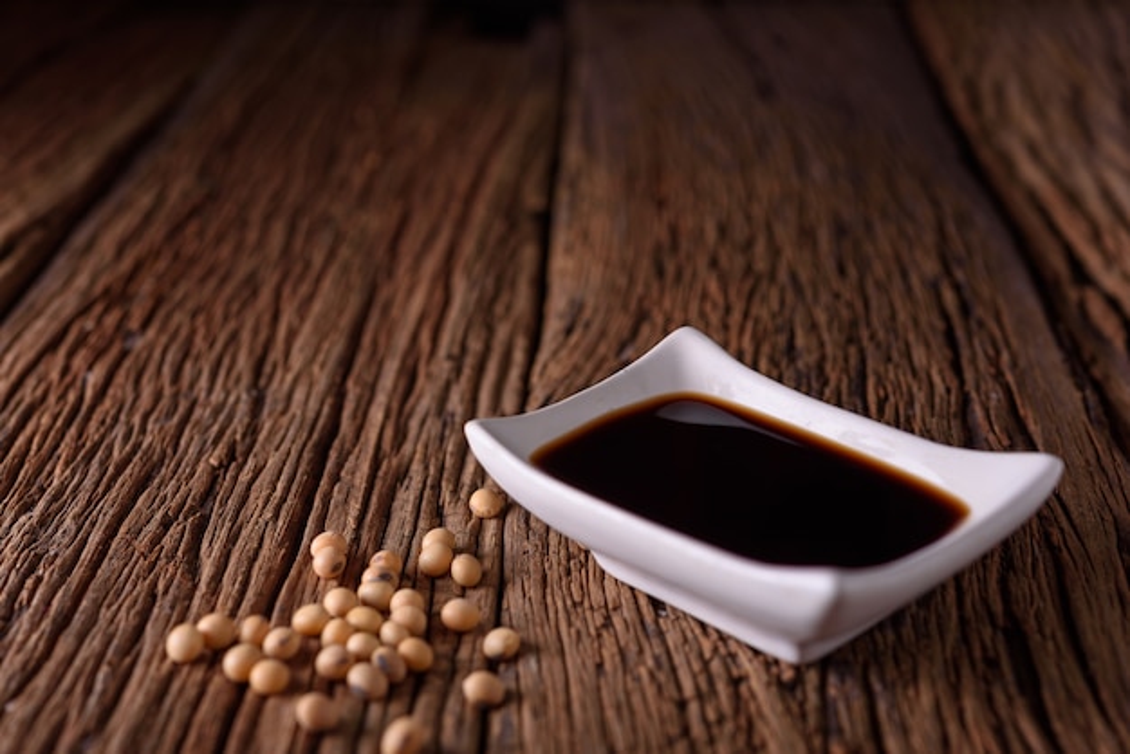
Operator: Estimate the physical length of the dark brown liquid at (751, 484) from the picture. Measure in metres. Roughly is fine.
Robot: 0.08 meters
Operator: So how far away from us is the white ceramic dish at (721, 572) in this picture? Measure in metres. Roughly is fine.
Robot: 0.32 meters
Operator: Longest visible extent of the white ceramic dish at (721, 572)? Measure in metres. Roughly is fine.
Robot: 0.10 meters
